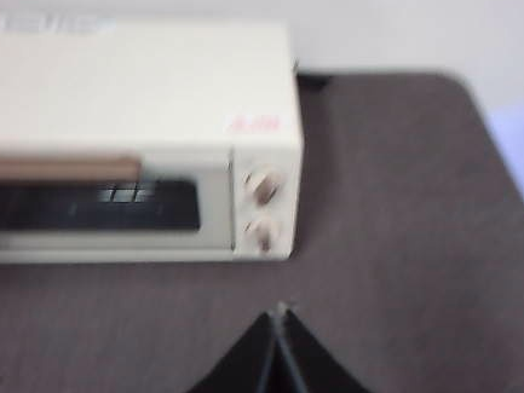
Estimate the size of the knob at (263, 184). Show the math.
Actual size ≈ 2.9 cm
Edge pixels: (252, 173), (274, 194)
Size in the image = √((274 - 252)² + (194 - 173)²) = 30 px
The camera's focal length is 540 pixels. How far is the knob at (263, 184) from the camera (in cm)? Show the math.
Depth = focal length × actual size / size in the image = 540 × 2.9 / 30 = 52.2 cm
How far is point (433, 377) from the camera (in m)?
0.57
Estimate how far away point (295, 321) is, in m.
0.12
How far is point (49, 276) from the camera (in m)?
0.61
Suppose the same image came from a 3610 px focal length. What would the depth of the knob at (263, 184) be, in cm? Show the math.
Depth = focal length × actual size / size in the image = 3610 × 2.9 / 30 = 349.0 cm
